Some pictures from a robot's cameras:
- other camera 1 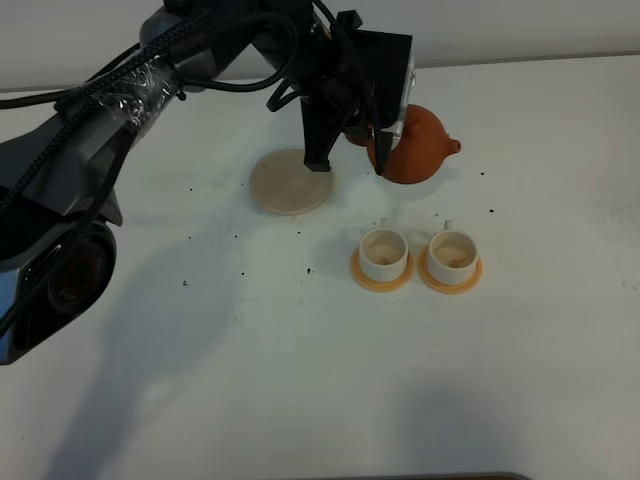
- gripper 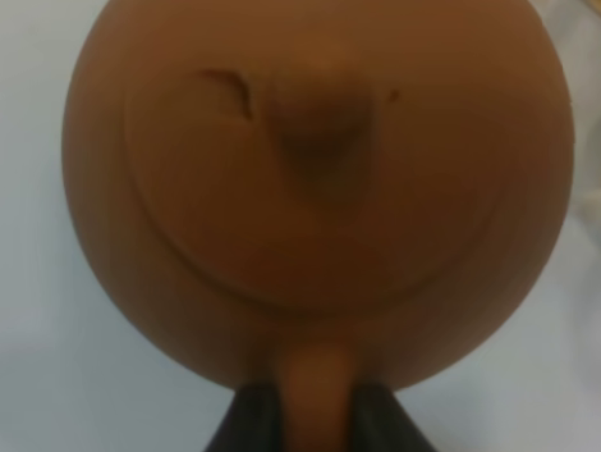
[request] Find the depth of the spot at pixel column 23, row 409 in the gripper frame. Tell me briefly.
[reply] That's 0.287 meters.
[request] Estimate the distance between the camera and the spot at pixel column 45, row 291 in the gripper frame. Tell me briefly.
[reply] 0.274 meters, roughly.
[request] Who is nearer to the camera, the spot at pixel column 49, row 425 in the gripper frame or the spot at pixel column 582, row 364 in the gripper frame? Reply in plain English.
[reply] The spot at pixel column 582, row 364 in the gripper frame, I think.
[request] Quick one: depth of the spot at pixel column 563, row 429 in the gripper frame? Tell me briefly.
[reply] 0.237 meters or so.
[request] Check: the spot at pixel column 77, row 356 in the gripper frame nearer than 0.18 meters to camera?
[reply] no
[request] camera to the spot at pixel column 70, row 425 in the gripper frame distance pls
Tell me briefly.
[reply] 0.283 meters.
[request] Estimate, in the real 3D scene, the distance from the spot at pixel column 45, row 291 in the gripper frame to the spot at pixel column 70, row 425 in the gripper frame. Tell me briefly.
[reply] It comes to 0.050 meters.
